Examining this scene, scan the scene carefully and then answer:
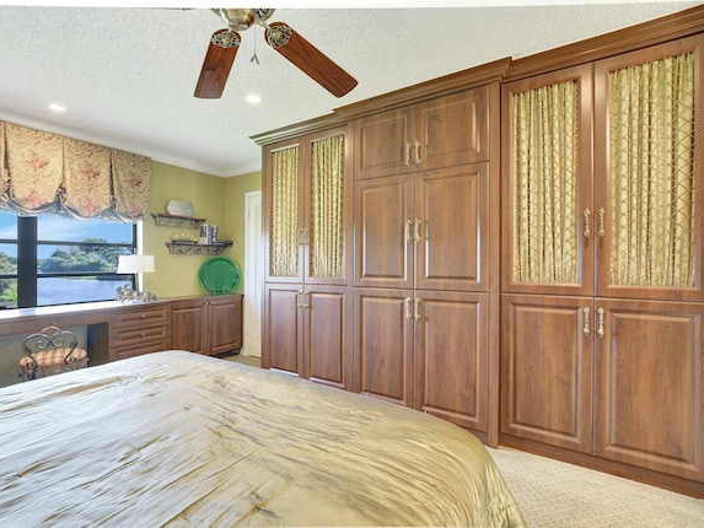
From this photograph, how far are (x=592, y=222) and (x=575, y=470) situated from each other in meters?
1.52

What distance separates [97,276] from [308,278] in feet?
8.57

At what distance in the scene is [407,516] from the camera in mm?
841

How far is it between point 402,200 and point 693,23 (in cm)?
185

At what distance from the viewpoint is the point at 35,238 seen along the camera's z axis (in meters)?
3.56

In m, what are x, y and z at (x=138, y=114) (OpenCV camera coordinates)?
(-1.95, -1.36, 3.24)

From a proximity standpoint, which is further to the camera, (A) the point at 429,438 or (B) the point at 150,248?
(B) the point at 150,248

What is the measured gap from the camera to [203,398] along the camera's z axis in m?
1.47

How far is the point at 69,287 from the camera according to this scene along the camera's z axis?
3843 millimetres

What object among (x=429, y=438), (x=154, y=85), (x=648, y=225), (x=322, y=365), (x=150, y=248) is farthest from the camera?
(x=150, y=248)

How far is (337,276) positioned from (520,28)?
84.9 inches

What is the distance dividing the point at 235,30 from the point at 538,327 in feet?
7.85

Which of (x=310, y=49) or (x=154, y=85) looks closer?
(x=310, y=49)

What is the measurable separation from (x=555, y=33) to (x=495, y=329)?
184cm

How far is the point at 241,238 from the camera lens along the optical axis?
5.05 metres

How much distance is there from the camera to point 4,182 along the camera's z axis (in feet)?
10.2

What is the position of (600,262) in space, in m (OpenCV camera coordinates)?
(1.49, -0.01, 2.17)

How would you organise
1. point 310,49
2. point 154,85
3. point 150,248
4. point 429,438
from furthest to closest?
point 150,248 > point 154,85 > point 310,49 > point 429,438

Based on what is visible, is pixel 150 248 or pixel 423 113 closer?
pixel 423 113

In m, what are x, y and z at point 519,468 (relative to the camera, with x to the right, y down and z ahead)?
(1.03, 1.26, 2.23)

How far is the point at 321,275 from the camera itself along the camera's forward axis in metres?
3.31

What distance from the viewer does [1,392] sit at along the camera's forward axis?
1.50 m

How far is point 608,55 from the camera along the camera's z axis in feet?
7.07
